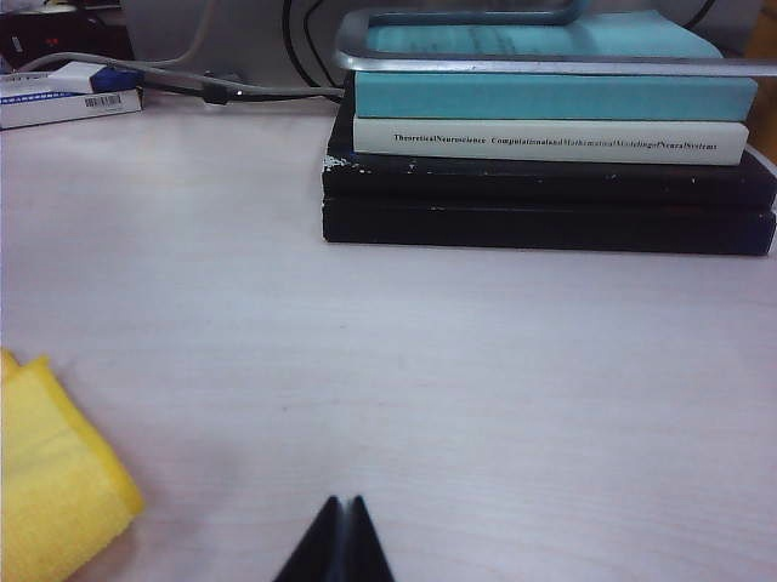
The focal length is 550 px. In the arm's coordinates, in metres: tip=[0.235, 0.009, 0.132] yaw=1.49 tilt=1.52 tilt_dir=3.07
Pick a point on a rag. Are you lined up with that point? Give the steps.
Rag: at (49, 485)
Where the gripper would land if lowered vertically: below the image
Gap right in the image ≈ -0.111 m
Gap up in the image ≈ 0.057 m
Image right, in the arm's axes = (cos(yaw), sin(yaw)) = (cos(1.49), sin(1.49)) = (0.081, 0.997)
Image up, in the arm's axes = (-sin(yaw), cos(yaw)) = (-0.997, 0.081)
Move = gap right × image right + gap up × image up = -0.111 × (0.081, 0.997) + 0.057 × (-0.997, 0.081) = (-0.066, -0.106) m
Target = tip + move = (0.235, 0.009) + (-0.066, -0.106) = (0.169, -0.097) m
Length of the move = √((-0.066)² + (-0.106)²) = 0.125 m
Lined up (within 0.02 m)? 0.125 ≥ 0.02, so no
